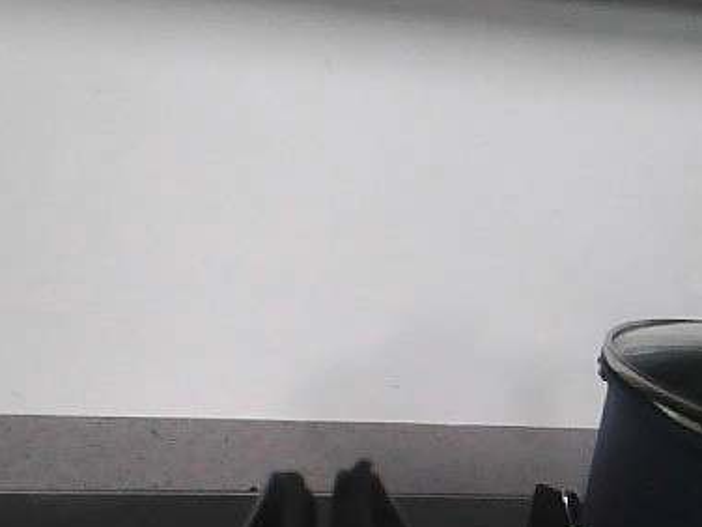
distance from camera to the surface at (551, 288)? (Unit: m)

approx. 0.593 metres

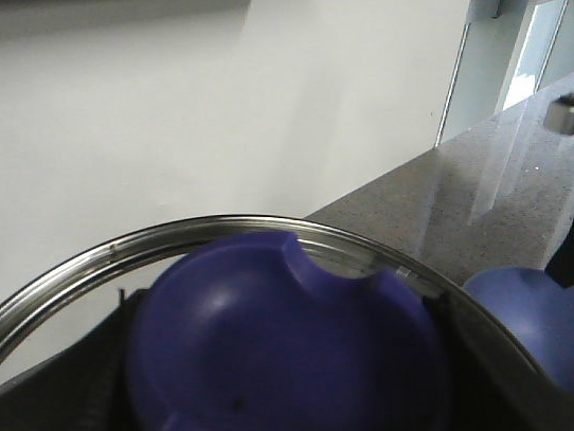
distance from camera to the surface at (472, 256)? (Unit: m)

approx. 0.595 metres

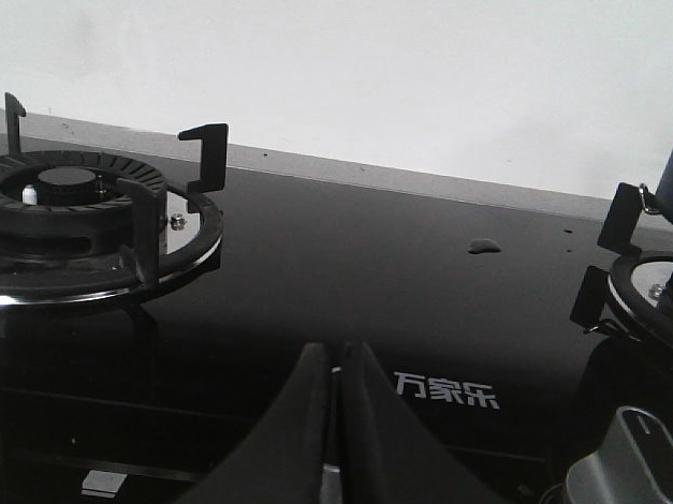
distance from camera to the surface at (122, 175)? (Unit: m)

approx. 0.338 metres

